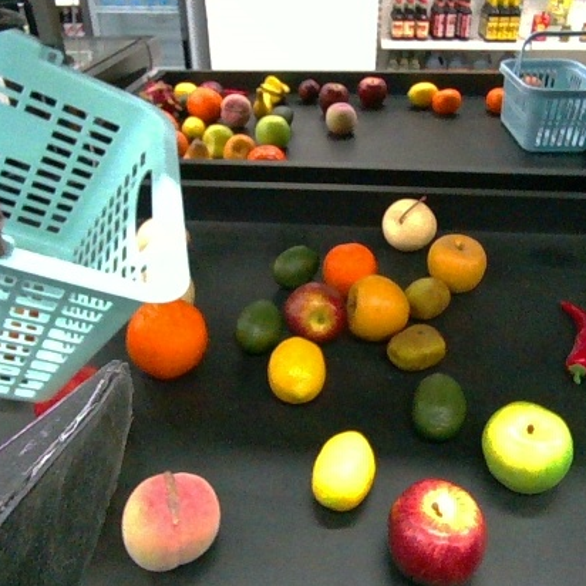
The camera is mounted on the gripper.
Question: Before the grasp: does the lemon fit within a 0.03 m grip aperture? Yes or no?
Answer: No

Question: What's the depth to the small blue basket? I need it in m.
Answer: Approx. 1.301 m

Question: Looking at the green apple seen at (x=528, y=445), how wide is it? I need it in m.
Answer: Approx. 0.086 m

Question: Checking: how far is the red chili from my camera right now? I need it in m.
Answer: Approx. 0.723 m

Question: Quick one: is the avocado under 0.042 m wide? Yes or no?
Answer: No

